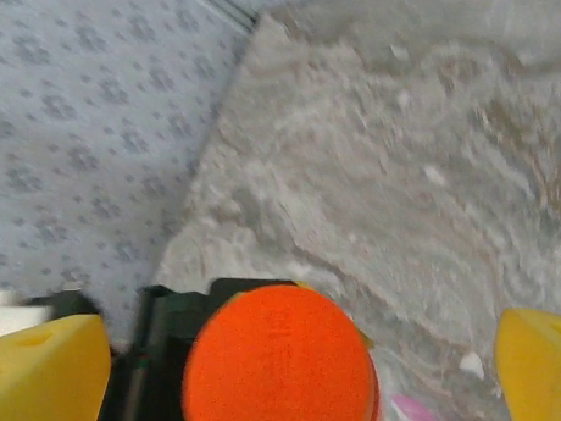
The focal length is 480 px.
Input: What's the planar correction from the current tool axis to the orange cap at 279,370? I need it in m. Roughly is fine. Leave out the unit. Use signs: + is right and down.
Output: (-0.01, 0.03)
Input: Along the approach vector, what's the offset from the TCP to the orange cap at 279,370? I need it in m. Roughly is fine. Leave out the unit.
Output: 0.02
